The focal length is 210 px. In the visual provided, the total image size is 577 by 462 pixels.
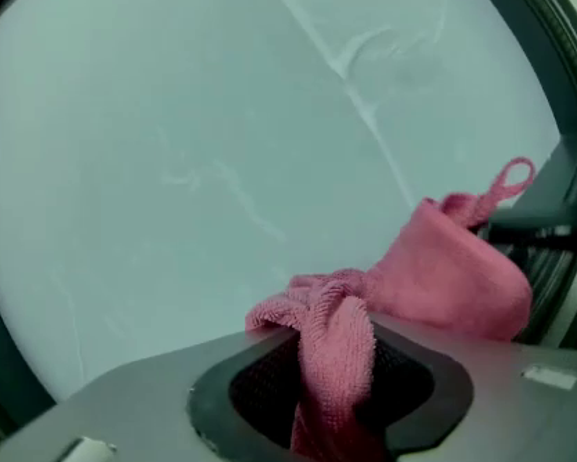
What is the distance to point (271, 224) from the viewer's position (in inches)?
4.94

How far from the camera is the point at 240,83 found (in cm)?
11.5

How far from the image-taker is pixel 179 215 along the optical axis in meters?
0.12

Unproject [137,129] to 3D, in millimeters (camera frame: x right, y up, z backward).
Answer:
(-99, 62, -111)

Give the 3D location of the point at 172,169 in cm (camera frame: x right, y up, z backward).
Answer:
(-7.1, 3.6, -11.7)

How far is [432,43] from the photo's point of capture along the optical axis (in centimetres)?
12.3

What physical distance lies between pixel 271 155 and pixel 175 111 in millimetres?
70

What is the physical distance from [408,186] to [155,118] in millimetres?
178

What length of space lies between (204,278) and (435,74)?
24.4cm

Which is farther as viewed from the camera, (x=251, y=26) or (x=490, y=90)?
(x=490, y=90)

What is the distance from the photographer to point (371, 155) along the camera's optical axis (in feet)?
0.42

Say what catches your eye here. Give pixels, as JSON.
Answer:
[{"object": "cloth", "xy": [336, 367]}]

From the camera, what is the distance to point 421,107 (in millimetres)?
127

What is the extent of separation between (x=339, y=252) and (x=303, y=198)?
0.04 metres

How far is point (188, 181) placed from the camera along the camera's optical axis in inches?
4.66

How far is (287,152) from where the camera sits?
0.12m
